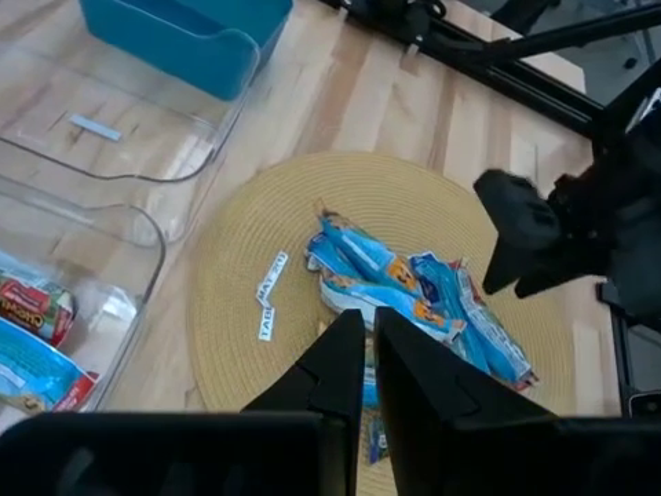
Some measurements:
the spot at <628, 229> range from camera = 28 centimeters
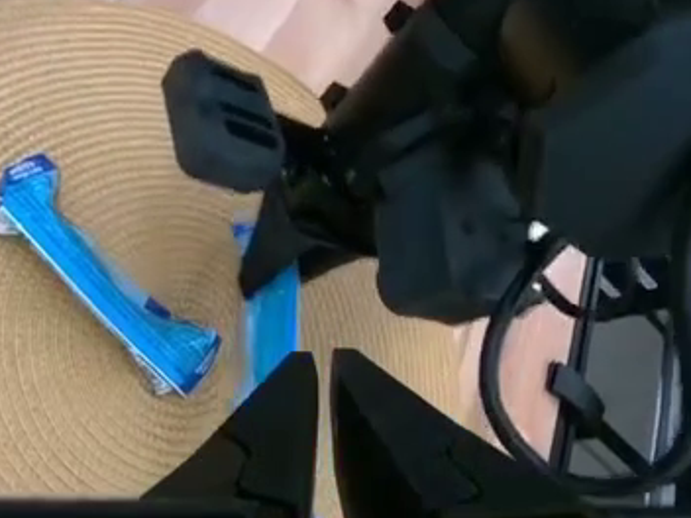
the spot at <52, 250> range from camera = 25 centimeters
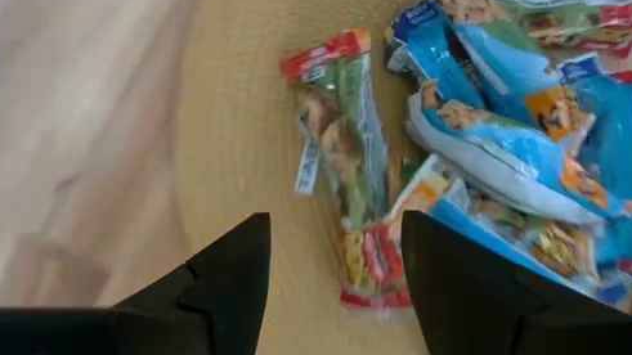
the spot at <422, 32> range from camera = 18 centimeters
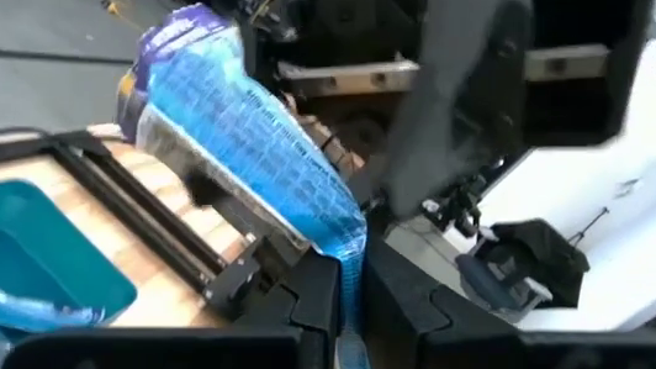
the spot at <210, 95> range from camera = 9 centimeters
